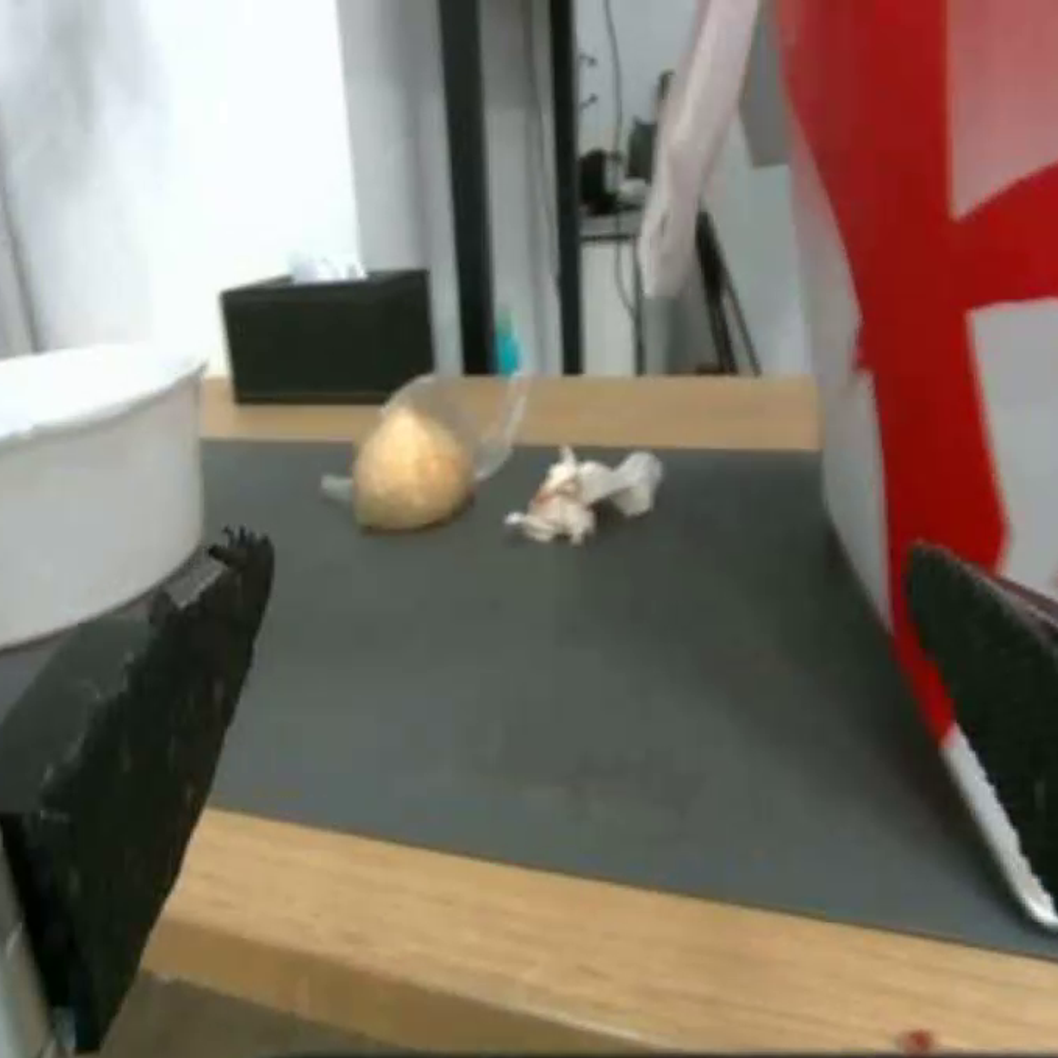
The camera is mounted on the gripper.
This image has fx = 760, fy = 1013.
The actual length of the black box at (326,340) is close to 22 cm.
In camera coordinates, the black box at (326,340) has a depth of 82 cm.
